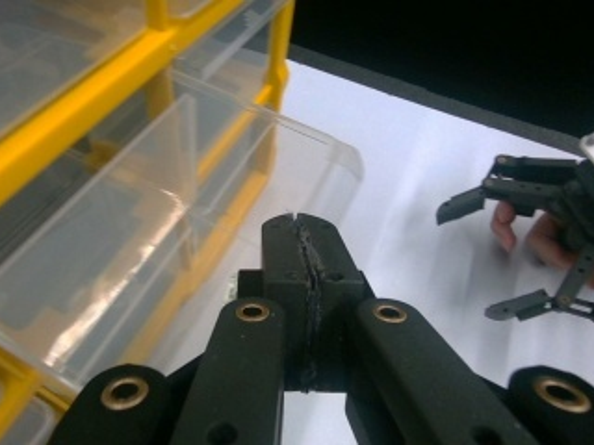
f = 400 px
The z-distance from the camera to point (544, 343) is 0.348 m.
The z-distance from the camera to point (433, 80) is 1.252 m.
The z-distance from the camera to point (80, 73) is 0.127 m.
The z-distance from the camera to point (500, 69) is 1.172 m.
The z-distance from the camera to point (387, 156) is 0.449 m.
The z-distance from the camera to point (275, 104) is 0.311 m.
